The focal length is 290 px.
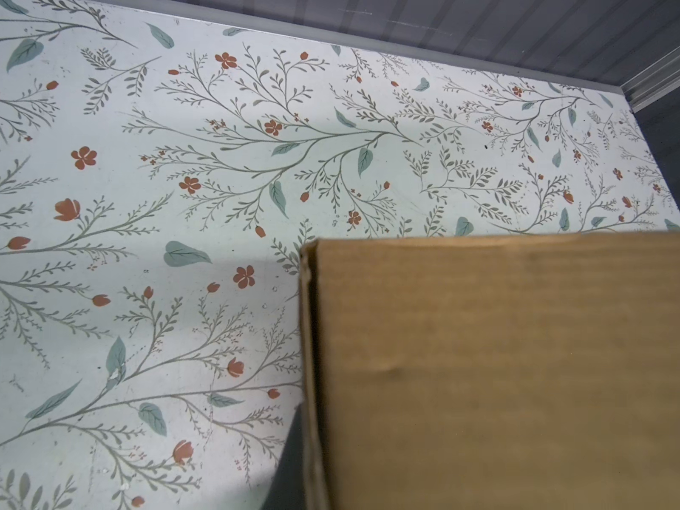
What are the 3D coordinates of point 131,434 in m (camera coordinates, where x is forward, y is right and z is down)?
(0.162, -0.126, 0.101)

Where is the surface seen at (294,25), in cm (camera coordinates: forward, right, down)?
(31.4, -5.2, -23.9)

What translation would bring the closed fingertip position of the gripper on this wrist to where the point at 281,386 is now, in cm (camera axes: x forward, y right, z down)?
(10.4, -3.4, 3.7)

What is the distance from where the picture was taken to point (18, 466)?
5.53 inches

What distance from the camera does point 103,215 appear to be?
0.187m

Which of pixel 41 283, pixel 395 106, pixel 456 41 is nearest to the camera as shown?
pixel 41 283

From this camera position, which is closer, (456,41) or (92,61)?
(92,61)

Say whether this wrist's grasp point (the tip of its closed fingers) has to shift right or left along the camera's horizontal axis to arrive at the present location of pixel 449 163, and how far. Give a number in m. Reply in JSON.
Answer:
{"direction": "right", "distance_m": 0.125}

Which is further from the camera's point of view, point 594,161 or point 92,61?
point 594,161

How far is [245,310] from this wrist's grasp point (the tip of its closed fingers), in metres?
0.126

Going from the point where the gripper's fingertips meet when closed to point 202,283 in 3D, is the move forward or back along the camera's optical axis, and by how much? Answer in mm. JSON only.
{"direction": "forward", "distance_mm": 104}

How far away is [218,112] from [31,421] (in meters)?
0.235

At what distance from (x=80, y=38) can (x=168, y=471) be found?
31.1 cm

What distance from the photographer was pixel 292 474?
2.54 inches

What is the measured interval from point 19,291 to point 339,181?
238mm

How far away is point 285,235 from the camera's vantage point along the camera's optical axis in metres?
0.231

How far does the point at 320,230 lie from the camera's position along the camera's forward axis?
244mm

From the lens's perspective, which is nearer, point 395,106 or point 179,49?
point 179,49

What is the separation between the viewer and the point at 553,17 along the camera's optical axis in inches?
15.28

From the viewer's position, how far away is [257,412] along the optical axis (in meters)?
0.189

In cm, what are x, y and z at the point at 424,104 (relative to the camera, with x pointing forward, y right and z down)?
(33.2, 9.4, -15.9)

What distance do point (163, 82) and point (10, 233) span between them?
153 mm

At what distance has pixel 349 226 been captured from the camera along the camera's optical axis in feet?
0.835

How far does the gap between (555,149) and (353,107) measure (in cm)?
27.8

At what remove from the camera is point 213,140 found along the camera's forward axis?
23.2 cm

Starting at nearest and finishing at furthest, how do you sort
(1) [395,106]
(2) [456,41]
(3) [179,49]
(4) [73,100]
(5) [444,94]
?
(4) [73,100] → (3) [179,49] → (1) [395,106] → (5) [444,94] → (2) [456,41]

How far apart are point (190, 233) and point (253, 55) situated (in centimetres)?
18.0
